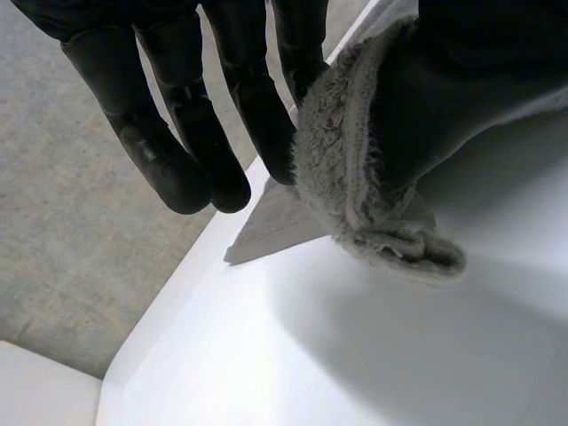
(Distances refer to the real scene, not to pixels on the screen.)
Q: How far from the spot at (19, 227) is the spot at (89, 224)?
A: 9.1 cm
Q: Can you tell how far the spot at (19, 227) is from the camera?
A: 50.9 cm
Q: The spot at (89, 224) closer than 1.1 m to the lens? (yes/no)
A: yes
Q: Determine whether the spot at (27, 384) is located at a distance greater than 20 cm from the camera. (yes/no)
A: yes
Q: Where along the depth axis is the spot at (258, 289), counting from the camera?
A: 33.3 cm
